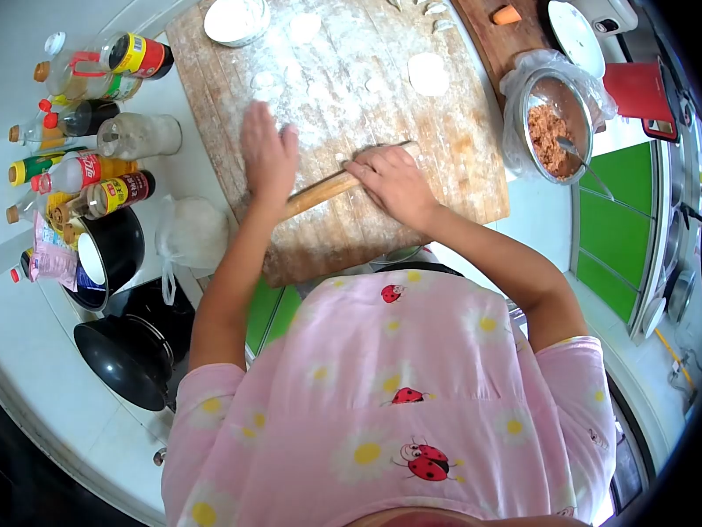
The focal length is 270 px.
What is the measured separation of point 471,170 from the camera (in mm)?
414

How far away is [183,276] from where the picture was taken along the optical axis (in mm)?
498

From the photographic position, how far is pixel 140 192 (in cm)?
36.8

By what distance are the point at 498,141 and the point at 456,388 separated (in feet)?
1.347

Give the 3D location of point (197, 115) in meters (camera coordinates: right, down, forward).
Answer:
(-0.255, -0.254, 0.354)

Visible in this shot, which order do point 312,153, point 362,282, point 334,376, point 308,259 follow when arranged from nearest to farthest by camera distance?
point 334,376 < point 362,282 < point 312,153 < point 308,259

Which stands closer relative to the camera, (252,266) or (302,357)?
(302,357)

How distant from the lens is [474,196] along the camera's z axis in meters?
0.433

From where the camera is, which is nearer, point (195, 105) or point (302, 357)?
point (302, 357)

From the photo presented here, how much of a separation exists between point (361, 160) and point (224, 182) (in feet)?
0.761

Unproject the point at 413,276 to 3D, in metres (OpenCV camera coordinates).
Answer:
(0.084, 0.017, 0.354)

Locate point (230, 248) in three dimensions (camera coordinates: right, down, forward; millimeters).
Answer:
(-164, -19, 342)

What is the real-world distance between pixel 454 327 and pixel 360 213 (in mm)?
253

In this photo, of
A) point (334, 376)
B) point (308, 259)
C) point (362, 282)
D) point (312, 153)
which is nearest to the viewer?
point (334, 376)

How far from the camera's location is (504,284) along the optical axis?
31.3 centimetres

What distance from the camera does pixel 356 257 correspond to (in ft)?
1.549

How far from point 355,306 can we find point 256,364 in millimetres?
128

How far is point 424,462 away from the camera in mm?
145

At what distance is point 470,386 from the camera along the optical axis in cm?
19.4

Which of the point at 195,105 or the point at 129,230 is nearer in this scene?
the point at 195,105

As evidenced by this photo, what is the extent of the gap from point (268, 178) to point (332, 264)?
0.629ft

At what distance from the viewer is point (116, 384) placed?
475 mm

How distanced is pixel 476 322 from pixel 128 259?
0.625m
